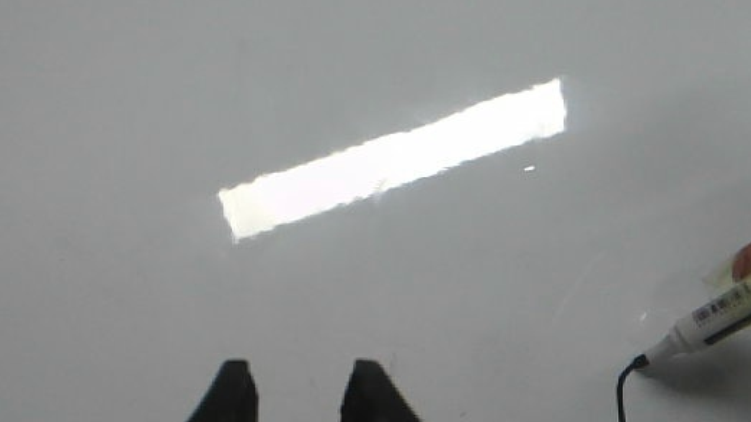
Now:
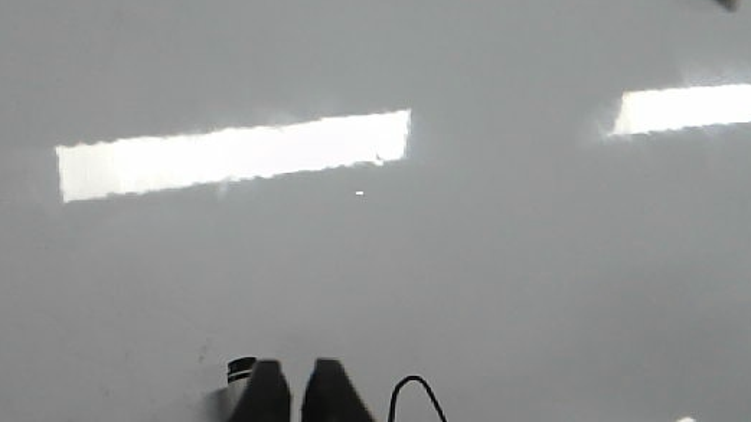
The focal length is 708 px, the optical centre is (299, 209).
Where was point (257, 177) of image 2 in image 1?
[418, 179]
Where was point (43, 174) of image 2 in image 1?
[203, 217]
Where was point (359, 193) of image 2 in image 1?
[529, 171]
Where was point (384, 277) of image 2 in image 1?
[576, 261]
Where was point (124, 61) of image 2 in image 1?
[259, 91]
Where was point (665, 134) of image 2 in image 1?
out of view
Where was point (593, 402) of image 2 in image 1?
out of view
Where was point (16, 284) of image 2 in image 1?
[196, 329]
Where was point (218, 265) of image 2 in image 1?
[390, 278]
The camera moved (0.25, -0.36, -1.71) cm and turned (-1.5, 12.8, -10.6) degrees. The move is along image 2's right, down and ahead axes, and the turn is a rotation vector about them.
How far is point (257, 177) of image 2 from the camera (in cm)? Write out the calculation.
In image 1: (418, 179)
Lens distortion: small
With the camera's turn undone = (418, 179) rotated by (1.5, -12.8, 10.6) degrees = (265, 169)
Parallax in x = 265 - 257 = 8 px, too small to triangulate
Depth by eye ≈ 36.0 cm
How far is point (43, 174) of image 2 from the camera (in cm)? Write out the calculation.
In image 1: (203, 217)
Lens distortion: small
With the camera's turn undone = (203, 217) rotated by (1.5, -12.8, 10.6) degrees = (37, 164)
Parallax in y = 164 - 174 = -10 px
Pixels from centre = 164 - 209 = -45 px
Depth = (focal length × move down - pixels from centre × move ahead) / parallax = (708 × (-0.36) - (-45) × (-1.71)) / (-10) = (-254.88 - 76.95) / (-10) = -331.83 / (-10) = 33.2 cm
